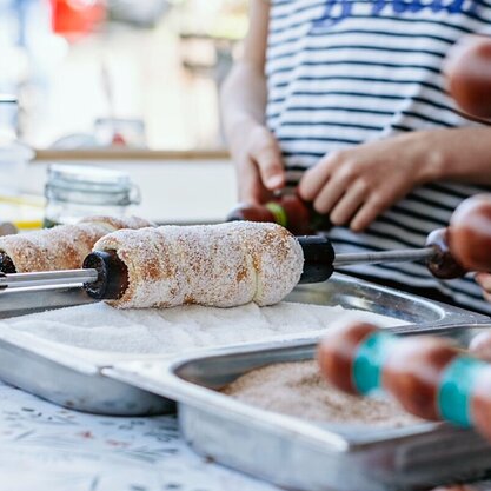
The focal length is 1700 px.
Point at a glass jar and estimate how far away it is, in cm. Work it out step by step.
Pixel: (86, 193)
Edge pixels: (46, 196), (139, 190)
Size in pixels = sqrt((139 - 46)**2 + (196 - 190)**2) = 93 px
True size ~ 11.3 cm
Depth = focal length * true size / size in pixels = 1700 * 11.3 / 93 = 206.6 cm
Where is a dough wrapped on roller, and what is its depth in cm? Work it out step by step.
Pixel: (205, 264)
Edge pixels: (94, 250), (302, 264)
Size in pixels = sqrt((302 - 94)**2 + (264 - 250)**2) = 208 px
True size ~ 19.4 cm
Depth = focal length * true size / size in pixels = 1700 * 19.4 / 208 = 158.6 cm
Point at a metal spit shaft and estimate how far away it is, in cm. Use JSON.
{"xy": [91, 273], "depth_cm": 153.8}
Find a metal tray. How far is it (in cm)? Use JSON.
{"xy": [336, 443], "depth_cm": 119.4}
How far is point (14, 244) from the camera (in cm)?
162.5
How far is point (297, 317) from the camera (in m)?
1.65
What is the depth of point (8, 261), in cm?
162.2
